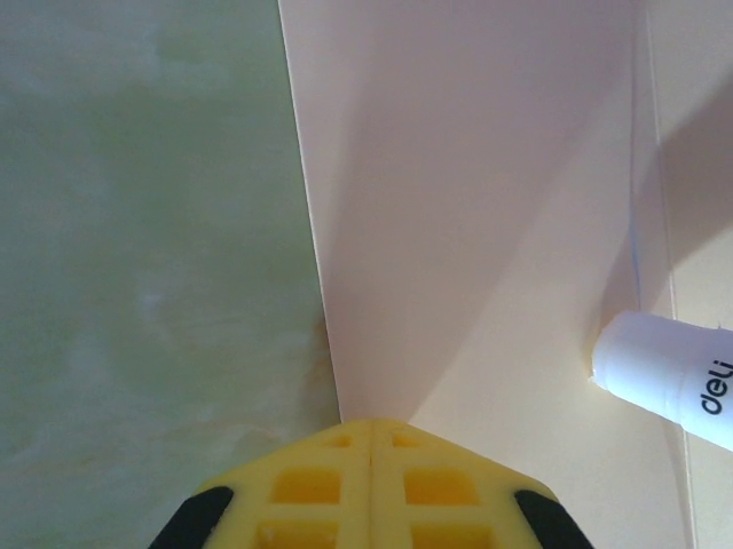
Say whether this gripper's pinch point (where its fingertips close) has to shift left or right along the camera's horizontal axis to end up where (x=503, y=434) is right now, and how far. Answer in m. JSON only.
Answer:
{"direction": "right", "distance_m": 0.032}

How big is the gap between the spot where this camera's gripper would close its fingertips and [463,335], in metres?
0.027

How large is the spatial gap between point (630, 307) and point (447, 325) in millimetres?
61

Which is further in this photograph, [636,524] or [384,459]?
[636,524]

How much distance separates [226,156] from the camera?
0.273 ft

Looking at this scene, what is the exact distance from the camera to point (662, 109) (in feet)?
0.433

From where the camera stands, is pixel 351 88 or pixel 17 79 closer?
pixel 17 79

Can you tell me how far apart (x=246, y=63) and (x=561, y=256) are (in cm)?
8.4

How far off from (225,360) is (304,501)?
0.029 meters

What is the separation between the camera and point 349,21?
0.092 metres

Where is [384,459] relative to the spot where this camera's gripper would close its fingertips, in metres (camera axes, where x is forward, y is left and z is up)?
(-0.022, -0.002, -0.001)

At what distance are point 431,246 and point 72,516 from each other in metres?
0.082

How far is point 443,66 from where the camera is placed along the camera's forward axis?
3.96 inches

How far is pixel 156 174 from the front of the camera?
79 millimetres

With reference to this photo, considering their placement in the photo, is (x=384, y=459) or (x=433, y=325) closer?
(x=384, y=459)

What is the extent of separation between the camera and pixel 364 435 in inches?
3.24

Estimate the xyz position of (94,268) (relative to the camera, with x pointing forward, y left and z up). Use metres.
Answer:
(0.075, 0.046, 0.001)

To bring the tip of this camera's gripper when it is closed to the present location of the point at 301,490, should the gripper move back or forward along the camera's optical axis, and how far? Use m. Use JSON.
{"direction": "back", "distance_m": 0.022}

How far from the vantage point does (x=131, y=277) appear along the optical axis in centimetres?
7.7

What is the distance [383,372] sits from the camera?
0.315 ft

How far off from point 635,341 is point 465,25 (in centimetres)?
8.5

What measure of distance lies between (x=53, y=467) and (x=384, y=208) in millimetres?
75

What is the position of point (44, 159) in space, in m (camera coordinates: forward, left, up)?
(0.072, 0.052, 0.019)

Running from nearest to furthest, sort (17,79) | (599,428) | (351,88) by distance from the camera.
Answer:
(17,79) < (351,88) < (599,428)

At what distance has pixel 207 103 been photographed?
82mm

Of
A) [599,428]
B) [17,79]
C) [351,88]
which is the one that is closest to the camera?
[17,79]

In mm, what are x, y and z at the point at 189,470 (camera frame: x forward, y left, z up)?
(82, 32, -36)
